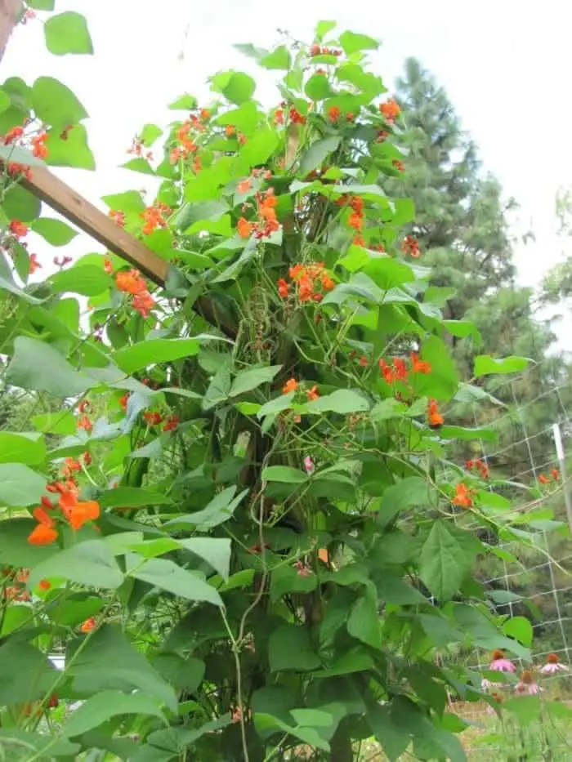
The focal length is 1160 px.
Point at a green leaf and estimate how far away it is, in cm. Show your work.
Pixel: (113, 666)
Edges: (68, 648), (174, 692)
Size in pixels = √((174 − 68)² + (692 − 648)²) = 115 px
True size ≈ 10.4 cm
Distance from the camera = focal length × true size ÷ size in pixels = 1160 × 10.4 ÷ 115 = 104.9 cm
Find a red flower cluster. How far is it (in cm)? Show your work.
Pixel: (66, 509)
Edges: (28, 538), (93, 500)
Size in pixels = √((93 − 28)² + (538 − 500)²) = 75 px
True size ≈ 6.9 cm
Distance from the camera = focal length × true size ÷ size in pixels = 1160 × 6.9 ÷ 75 = 106.7 cm
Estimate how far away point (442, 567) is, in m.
1.462
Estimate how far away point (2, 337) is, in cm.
132.1
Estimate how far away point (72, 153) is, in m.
1.486
